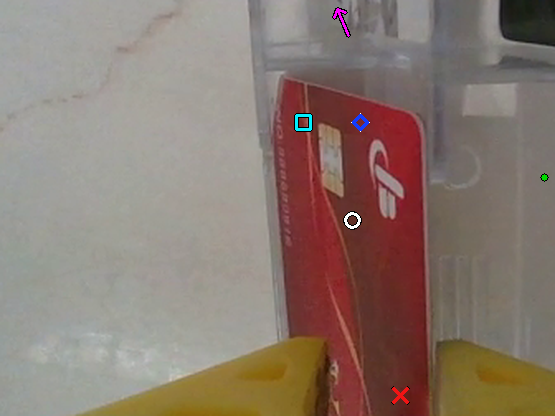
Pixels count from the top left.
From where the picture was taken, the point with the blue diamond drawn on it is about 0.09m away.
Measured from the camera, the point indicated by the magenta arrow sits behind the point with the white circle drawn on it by 0.02m.
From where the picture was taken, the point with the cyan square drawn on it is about 0.10m away.
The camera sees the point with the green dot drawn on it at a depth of 0.12m.
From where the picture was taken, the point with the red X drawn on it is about 0.09m away.
